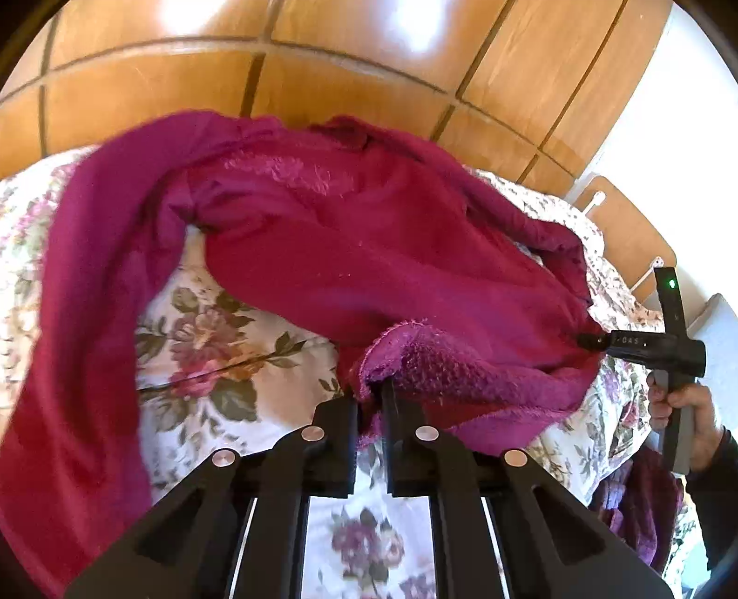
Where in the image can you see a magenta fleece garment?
[369,249]

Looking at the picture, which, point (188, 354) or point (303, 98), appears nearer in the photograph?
point (188, 354)

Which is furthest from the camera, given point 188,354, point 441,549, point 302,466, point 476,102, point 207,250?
point 476,102

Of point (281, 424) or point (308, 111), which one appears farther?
point (308, 111)

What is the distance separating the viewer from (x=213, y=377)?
13.3 cm

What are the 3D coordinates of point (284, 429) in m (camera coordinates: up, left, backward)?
(-0.065, 0.043, -0.130)

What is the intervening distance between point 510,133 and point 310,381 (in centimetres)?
85.9

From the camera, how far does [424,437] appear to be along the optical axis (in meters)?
0.073

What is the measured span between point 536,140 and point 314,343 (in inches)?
37.73

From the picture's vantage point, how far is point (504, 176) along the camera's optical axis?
0.806 meters

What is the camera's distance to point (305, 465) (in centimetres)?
6.5

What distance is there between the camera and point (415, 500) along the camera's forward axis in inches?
4.62

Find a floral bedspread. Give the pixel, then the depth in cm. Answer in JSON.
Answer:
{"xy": [220, 360], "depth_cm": 14.1}

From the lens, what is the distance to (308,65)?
37.7 cm

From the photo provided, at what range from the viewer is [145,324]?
0.133m

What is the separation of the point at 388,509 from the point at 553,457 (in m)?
0.153

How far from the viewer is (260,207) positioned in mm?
178

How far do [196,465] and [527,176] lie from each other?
110.8 cm

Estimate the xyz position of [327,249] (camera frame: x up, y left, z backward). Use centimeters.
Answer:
(2.8, 2.3, -15.7)

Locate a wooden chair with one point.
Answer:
(626,230)
